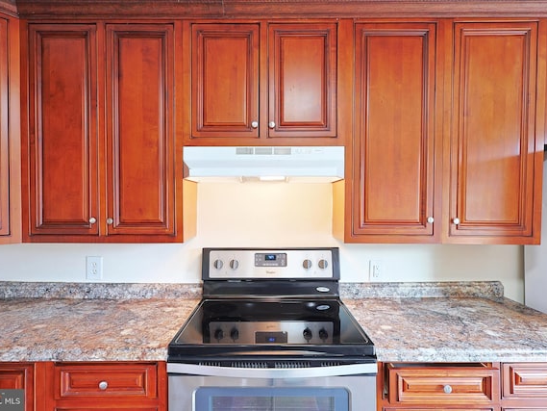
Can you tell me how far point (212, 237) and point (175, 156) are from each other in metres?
0.54

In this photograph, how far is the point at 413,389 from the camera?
1220mm

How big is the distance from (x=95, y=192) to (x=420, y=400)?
1.55 meters

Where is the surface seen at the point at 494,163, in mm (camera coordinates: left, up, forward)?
(-975, 187, 1510)

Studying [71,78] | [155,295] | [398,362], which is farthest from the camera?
[155,295]

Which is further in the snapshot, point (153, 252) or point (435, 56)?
point (153, 252)

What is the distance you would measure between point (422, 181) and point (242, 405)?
3.85ft

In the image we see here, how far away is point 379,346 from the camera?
1216mm

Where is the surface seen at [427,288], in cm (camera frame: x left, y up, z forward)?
(-83, -45, 183)

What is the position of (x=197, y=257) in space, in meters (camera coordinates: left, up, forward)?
(0.42, -0.29, 1.84)

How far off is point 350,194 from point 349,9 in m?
0.82

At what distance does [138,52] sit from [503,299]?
7.14ft

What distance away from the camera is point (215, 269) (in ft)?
5.85

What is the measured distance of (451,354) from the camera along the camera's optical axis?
120 cm

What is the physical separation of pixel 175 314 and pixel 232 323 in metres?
0.28

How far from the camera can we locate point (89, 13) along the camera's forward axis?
1.47 metres

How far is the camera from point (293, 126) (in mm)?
1507

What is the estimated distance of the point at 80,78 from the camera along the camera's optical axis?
148 cm

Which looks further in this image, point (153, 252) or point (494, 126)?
point (153, 252)

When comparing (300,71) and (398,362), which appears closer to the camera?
(398,362)

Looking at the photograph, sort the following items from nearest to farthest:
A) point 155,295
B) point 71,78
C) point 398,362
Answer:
point 398,362
point 71,78
point 155,295

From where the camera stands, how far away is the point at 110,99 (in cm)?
147

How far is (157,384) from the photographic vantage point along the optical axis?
1.19 metres
